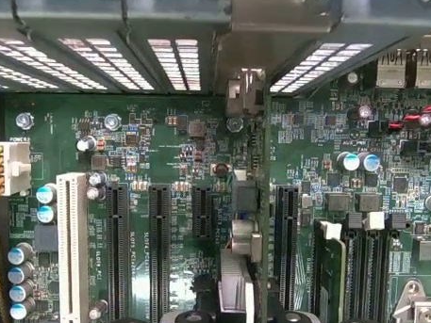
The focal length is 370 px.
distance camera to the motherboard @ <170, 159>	180 mm.
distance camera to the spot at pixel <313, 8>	74 mm.
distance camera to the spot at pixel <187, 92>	171 mm.
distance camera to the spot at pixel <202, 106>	179 mm.
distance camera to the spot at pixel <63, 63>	110 mm.
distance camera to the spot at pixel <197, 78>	138 mm.
